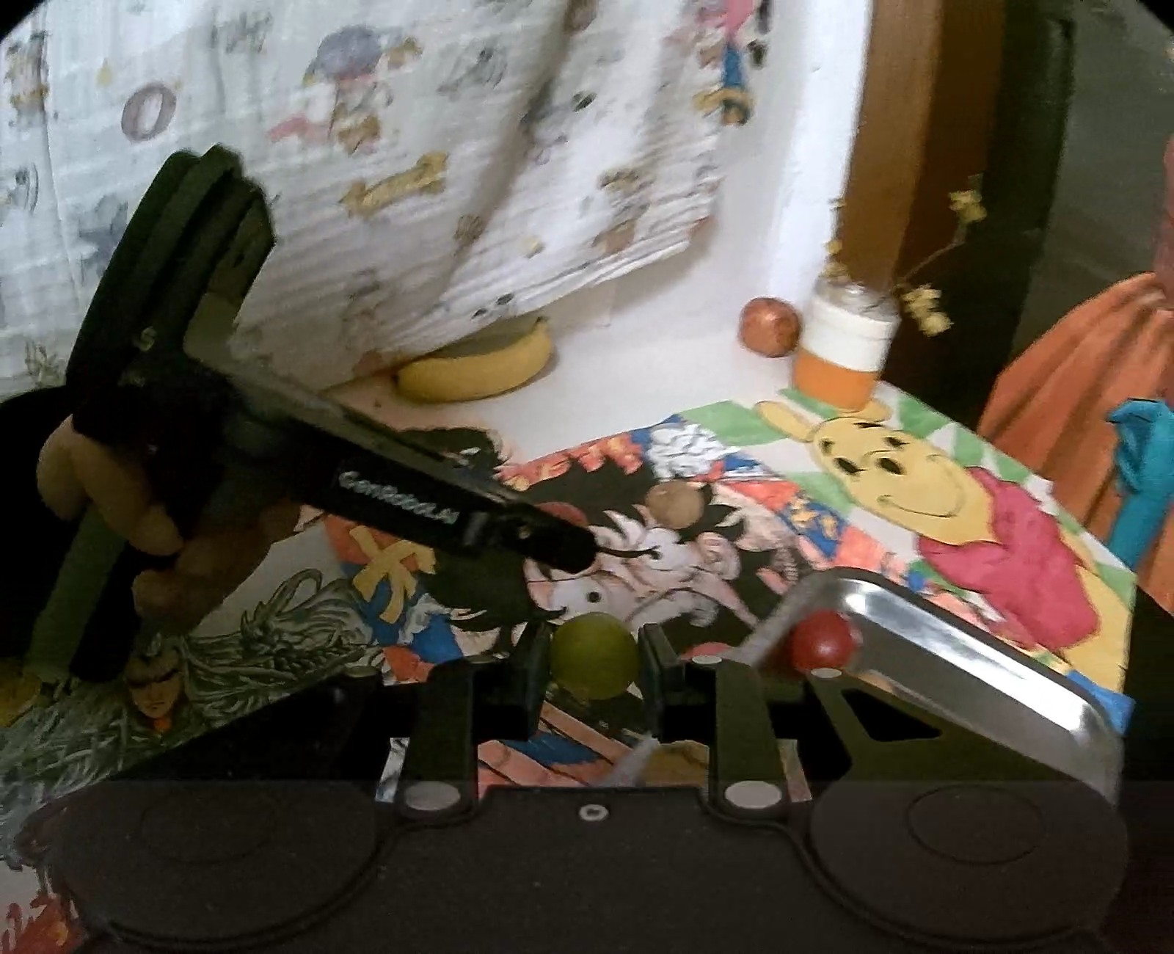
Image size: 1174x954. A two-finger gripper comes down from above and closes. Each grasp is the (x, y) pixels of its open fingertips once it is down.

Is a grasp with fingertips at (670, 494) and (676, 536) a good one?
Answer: Yes

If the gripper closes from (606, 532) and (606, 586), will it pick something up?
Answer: No

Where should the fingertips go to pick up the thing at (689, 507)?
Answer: [[606, 507], [737, 518]]

